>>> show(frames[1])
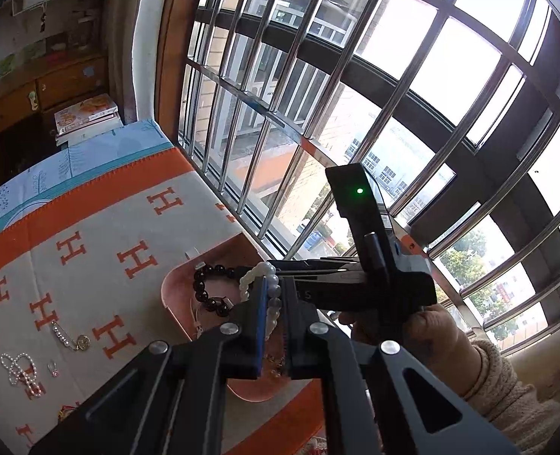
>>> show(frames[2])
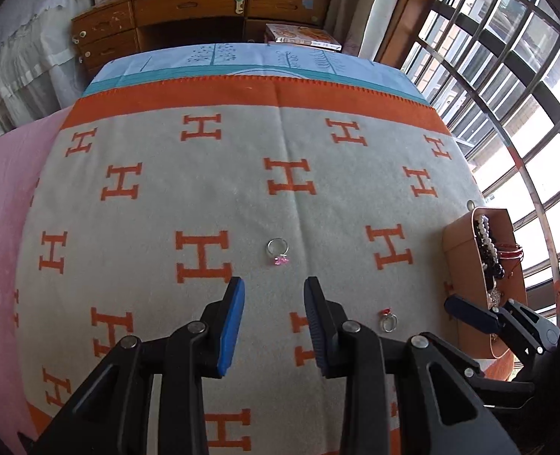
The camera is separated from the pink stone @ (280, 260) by 18.8 centimeters.
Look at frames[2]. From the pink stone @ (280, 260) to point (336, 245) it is 5.2 centimeters.
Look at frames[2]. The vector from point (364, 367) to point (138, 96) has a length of 37.0 centimeters.
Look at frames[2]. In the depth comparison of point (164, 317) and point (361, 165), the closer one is point (164, 317).
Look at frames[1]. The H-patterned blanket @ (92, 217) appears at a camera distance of 27.2 centimeters.
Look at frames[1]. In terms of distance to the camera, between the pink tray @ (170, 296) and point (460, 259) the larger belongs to point (460, 259).
